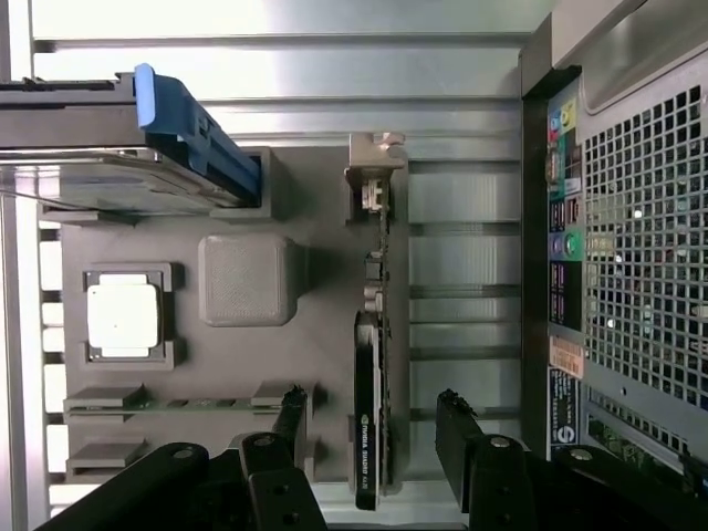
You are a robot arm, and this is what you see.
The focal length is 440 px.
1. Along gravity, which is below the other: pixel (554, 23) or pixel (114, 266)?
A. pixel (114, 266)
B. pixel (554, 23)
A
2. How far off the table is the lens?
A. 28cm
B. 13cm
A
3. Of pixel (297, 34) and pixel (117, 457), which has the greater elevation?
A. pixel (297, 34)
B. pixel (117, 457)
B
